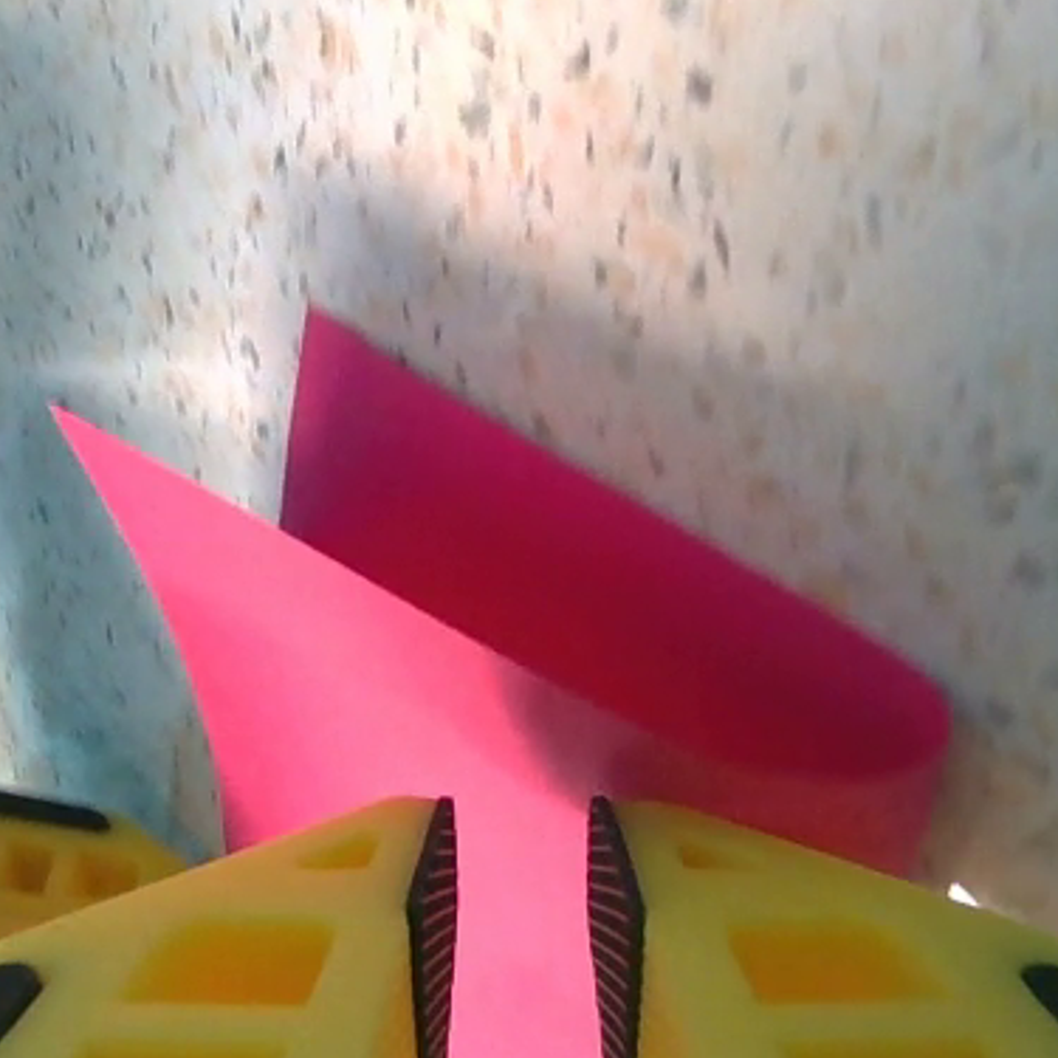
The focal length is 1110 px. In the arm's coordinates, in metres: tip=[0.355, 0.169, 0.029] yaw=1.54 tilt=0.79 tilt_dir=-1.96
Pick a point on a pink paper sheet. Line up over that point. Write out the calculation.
Pink paper sheet: at (475, 627)
Where the gripper would land: (675, 757)
Offset right in the image ≈ -0.028 m
Offset up in the image ≈ 0.006 m
Image right, in the arm's axes = (cos(yaw), sin(yaw)) = (cos(1.54), sin(1.54)) = (0.031, 1.000)
Image up, in the arm's axes = (-sin(yaw), cos(yaw)) = (-1.000, 0.031)
Move = offset right × image right + offset up × image up = -0.028 × (0.031, 1.000) + 0.006 × (-1.000, 0.031) = (-0.007, -0.028) m
Goal = tip + move = (0.355, 0.169) + (-0.007, -0.028) = (0.348, 0.141) m
Distance to move = √((-0.007)² + (-0.028)²) = 0.029 m
Lined up to begin with (within 0.02 m)? 0.029 ≥ 0.02, so no
